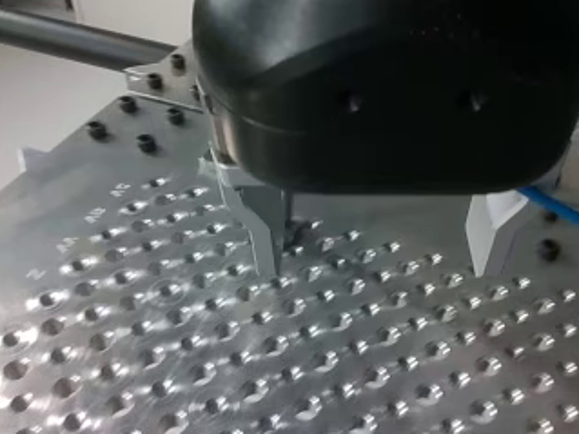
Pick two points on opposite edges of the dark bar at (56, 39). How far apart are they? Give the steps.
True span ≈ 2.8 cm
Opposite edges: (53, 54), (61, 21)
Span in pixels = sqrt((61 - 53)^2 + (54 - 21)^2) = 34 px
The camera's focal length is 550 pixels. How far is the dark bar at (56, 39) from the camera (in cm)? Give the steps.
Distance = focal length * true span / span in pixels = 550 * 2.8 / 34 = 45.3 cm
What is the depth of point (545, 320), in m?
0.234
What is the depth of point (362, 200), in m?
0.281
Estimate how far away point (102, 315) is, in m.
0.214
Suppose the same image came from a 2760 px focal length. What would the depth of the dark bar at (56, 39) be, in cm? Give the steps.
Distance = focal length * true span / span in pixels = 2760 * 2.8 / 34 = 227.3 cm
